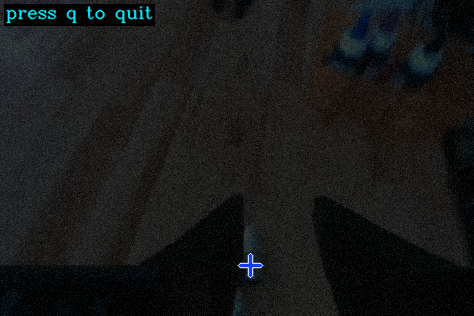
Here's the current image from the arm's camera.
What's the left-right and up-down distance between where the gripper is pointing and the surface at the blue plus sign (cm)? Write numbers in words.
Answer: left two centimetres, down ten centimetres
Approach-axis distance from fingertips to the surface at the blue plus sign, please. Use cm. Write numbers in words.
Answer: nine centimetres
